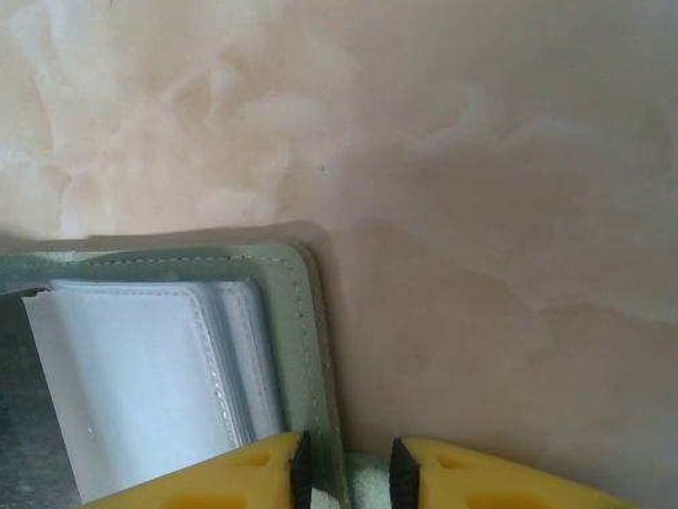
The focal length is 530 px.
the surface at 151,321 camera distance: 10 centimeters.
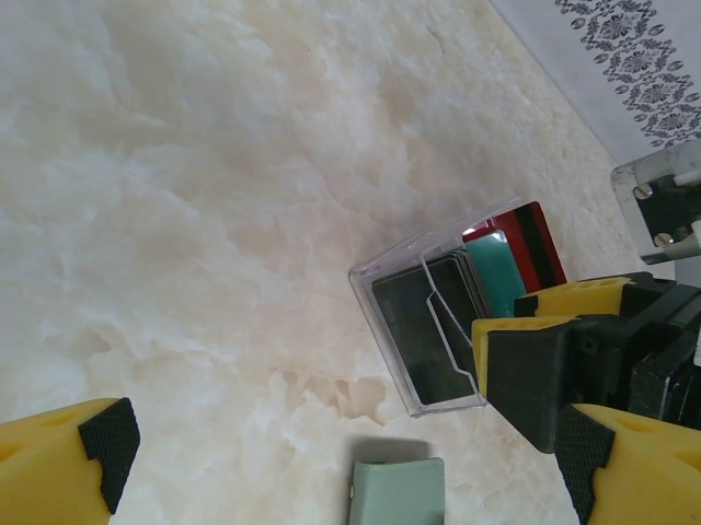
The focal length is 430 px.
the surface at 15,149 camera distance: 17 centimeters.
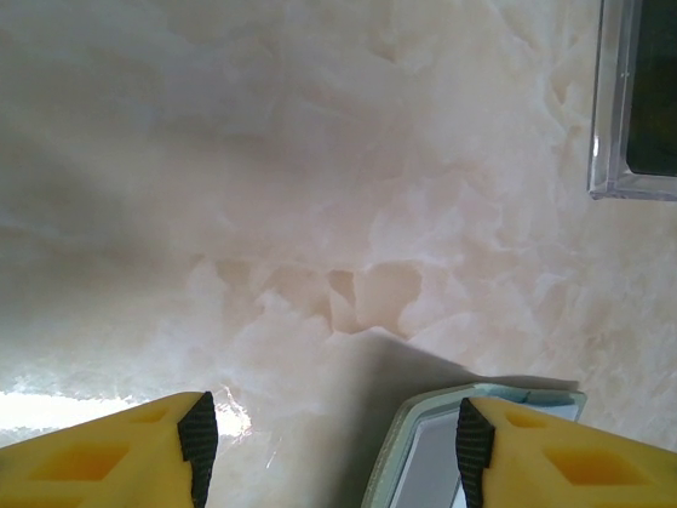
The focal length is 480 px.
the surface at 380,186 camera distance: 15 centimeters.
